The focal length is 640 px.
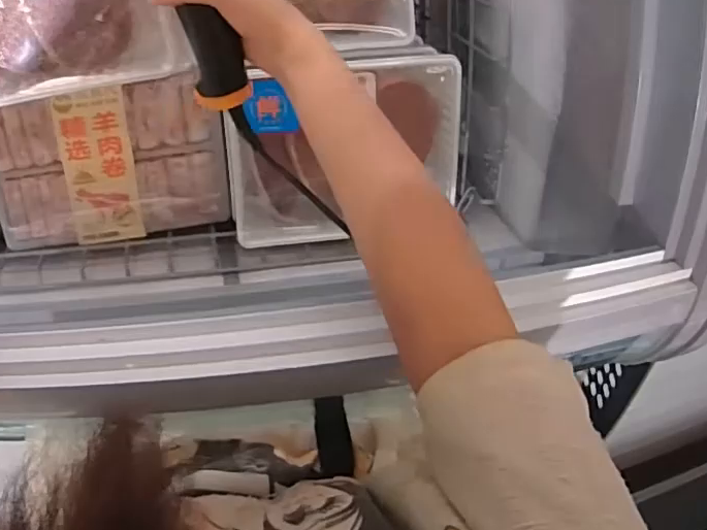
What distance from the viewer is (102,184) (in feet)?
1.906

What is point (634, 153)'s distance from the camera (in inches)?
18.93

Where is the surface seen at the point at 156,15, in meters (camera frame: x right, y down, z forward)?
(-0.144, -0.191, 0.440)

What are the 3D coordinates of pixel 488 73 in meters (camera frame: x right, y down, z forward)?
(0.159, -0.202, 0.676)

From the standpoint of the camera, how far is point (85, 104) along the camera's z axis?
539mm

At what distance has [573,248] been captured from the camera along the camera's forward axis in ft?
1.982

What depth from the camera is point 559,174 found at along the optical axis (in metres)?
0.595

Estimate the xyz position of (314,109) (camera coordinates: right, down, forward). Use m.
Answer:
(-0.021, -0.090, 0.364)

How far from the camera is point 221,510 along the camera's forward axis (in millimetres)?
337

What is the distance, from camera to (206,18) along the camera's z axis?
37.3cm

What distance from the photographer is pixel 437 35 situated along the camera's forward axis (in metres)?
0.744

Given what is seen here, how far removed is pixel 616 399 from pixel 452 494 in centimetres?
99.7

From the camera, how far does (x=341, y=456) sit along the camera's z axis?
1.406 ft
